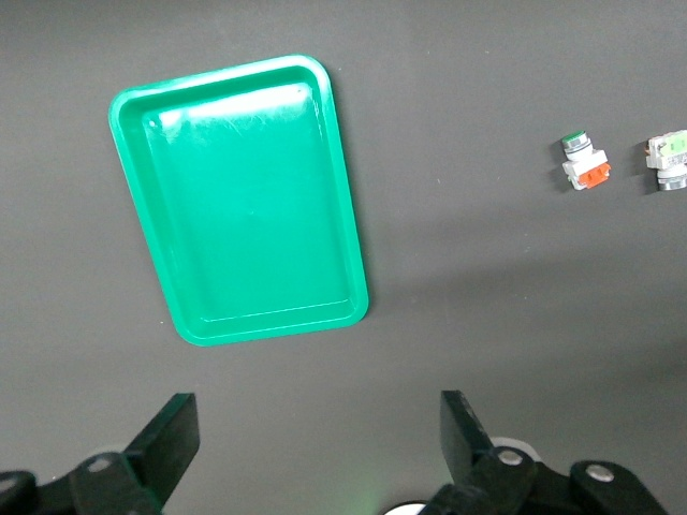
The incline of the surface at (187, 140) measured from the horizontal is 1°.
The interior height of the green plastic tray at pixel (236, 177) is 27 mm.
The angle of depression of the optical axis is 73°.
